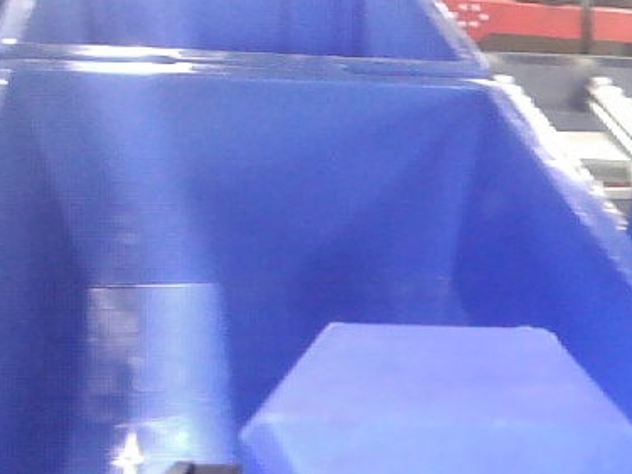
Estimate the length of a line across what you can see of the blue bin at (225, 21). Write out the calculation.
True span ≈ 35.0 cm
Opposite edges: (1, 12), (461, 31)
Apparent span = √((461 - 1)² + (31 - 12)²) = 460 px
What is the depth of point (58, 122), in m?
0.541
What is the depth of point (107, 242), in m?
0.604
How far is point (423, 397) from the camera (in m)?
0.091
